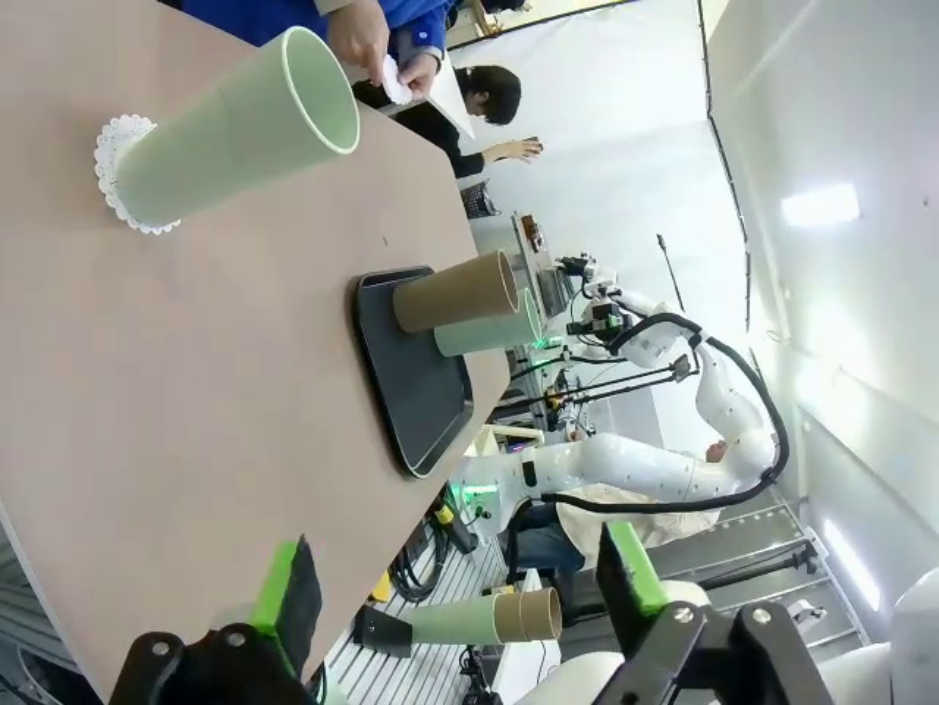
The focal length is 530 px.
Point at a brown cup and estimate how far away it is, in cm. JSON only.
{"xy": [471, 290], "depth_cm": 67.1}
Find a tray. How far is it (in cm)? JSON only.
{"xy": [421, 388], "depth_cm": 73.8}
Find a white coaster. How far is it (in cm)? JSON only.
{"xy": [128, 128], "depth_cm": 31.0}
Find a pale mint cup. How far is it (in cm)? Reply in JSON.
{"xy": [517, 329], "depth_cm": 79.8}
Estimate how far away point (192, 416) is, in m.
0.34
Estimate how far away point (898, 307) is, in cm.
204.0
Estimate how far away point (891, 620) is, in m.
2.09
